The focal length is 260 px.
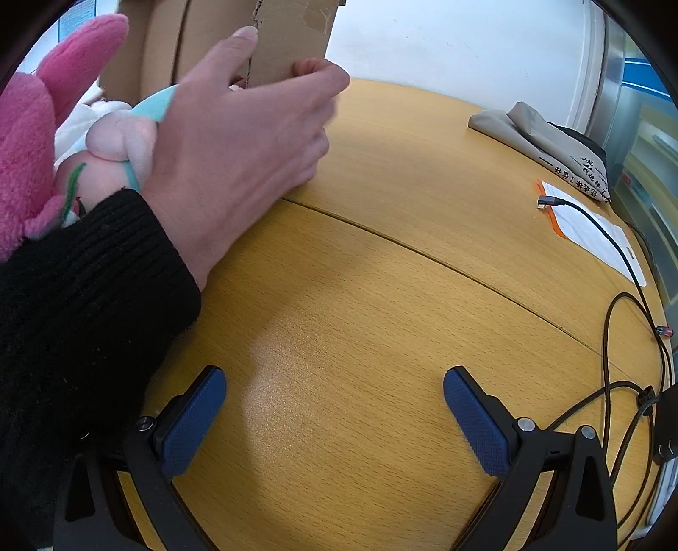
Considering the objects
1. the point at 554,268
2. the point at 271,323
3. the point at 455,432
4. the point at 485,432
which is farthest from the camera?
the point at 554,268

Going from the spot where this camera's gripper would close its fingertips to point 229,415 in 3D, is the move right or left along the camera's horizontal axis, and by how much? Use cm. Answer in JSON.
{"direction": "left", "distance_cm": 5.0}

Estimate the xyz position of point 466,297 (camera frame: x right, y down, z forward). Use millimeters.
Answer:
(77, 3, 141)

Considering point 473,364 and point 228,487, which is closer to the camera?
point 228,487

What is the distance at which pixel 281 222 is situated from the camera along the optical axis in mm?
180

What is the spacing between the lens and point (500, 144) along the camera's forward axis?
1.075 ft

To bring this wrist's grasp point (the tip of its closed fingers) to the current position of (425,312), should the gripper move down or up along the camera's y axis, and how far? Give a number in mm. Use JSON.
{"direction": "up", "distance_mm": 26}

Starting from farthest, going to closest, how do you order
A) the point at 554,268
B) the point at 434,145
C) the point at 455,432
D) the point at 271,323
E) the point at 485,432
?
the point at 434,145 → the point at 554,268 → the point at 271,323 → the point at 455,432 → the point at 485,432

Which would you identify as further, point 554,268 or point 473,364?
point 554,268

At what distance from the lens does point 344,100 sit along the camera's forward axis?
424mm

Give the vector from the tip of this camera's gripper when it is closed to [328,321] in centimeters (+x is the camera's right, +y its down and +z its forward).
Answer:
(-0.5, -2.2, 0.4)

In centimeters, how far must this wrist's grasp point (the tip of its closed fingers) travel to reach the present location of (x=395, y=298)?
4.7

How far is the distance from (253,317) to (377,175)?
0.557 feet

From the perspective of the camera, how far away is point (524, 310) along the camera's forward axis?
13.5 centimetres

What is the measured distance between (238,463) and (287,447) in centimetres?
2.4

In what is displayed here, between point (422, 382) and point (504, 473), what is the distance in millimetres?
65

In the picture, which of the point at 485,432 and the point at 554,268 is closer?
the point at 485,432

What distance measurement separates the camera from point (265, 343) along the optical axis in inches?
4.94

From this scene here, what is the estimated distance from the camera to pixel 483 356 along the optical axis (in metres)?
0.119

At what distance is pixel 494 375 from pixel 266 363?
0.116 metres

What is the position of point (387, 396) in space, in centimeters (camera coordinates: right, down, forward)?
(2.3, 4.7, 11.0)

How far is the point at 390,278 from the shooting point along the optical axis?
149 millimetres

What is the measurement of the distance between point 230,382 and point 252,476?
0.046 m

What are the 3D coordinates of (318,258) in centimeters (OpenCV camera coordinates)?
(-1.1, -2.1, 15.8)

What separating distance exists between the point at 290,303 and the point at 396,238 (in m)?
0.083

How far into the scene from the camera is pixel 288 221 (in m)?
0.180

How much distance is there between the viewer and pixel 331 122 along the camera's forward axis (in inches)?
12.63
